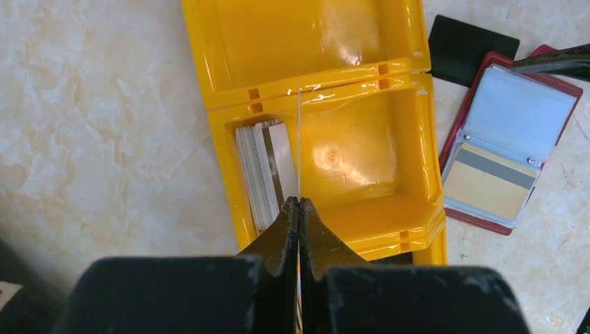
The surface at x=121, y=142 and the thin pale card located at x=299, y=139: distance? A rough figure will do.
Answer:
17 centimetres.
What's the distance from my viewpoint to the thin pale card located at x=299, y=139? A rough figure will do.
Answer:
27 centimetres.
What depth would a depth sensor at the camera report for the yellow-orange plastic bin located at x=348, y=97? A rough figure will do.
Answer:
20 centimetres.
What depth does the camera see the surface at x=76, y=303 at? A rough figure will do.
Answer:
3 centimetres.
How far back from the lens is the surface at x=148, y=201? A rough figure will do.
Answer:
29 centimetres.
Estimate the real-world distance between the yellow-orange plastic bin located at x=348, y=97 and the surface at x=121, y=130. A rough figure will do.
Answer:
21 centimetres.
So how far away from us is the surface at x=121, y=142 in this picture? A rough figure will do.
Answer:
28 centimetres.
